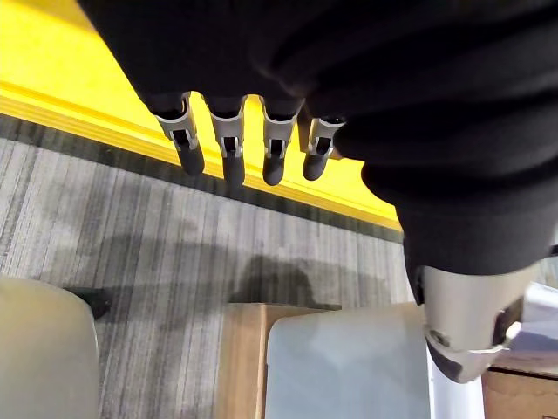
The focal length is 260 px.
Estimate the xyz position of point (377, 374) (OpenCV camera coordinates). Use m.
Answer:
(0.089, 0.151, 0.257)

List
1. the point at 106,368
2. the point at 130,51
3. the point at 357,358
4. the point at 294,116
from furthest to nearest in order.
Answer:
1. the point at 106,368
2. the point at 357,358
3. the point at 294,116
4. the point at 130,51

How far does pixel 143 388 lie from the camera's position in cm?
47.3

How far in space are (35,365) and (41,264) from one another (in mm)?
367

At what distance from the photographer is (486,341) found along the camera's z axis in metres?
0.101

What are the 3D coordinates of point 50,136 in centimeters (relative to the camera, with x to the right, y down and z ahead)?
(-43.5, -15.2, 48.8)

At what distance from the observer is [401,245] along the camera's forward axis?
0.896 meters

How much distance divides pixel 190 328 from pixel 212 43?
56.1cm

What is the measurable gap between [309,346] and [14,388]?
29.7cm

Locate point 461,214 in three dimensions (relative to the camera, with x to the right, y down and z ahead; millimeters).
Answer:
(43, -1, 64)

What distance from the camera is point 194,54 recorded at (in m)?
0.072

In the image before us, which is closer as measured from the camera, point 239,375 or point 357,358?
point 357,358

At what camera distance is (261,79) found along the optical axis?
0.082m

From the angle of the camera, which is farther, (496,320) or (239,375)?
(239,375)

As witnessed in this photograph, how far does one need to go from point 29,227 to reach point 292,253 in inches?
20.34

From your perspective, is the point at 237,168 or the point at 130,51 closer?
the point at 130,51

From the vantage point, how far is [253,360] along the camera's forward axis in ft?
1.567

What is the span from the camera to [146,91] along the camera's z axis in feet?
0.288

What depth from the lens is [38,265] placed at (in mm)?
444

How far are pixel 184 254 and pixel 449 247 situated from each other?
0.550 meters

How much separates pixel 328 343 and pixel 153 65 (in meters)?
0.338

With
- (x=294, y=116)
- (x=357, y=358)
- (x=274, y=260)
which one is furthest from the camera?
(x=274, y=260)

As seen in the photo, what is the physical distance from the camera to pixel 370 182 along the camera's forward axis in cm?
8.3
